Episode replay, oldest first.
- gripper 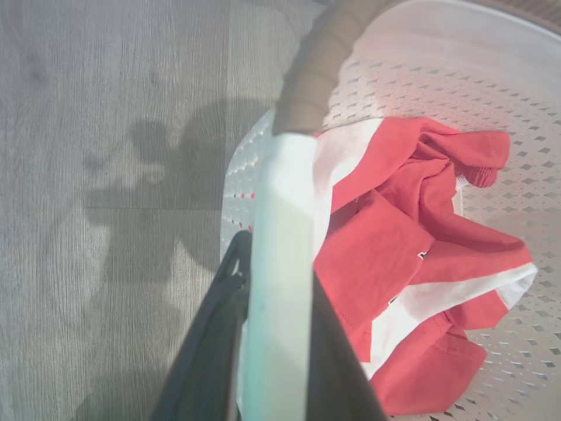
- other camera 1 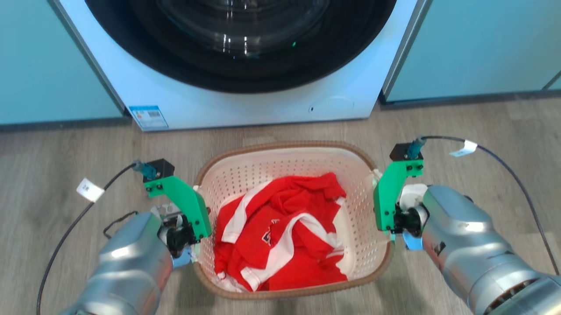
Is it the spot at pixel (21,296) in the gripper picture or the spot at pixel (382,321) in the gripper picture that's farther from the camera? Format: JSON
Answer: {"answer": "spot at pixel (21,296) in the gripper picture"}
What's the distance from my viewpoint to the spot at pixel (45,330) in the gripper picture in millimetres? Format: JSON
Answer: {"answer_mm": 353}
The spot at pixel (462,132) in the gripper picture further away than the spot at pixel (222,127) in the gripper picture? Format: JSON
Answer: {"answer": false}
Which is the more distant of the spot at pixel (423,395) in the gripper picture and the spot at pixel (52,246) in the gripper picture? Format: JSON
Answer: {"answer": "spot at pixel (52,246) in the gripper picture"}
